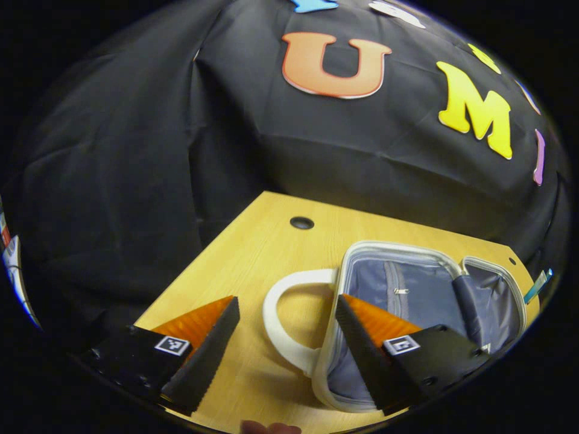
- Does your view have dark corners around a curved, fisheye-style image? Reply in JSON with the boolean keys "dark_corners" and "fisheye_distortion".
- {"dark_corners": true, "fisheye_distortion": true}
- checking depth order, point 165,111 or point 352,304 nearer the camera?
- Point 352,304 is nearer.
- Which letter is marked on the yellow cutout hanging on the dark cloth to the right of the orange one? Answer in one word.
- M
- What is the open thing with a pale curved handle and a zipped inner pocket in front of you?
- It is an open case or bag with a grey-blue lining.
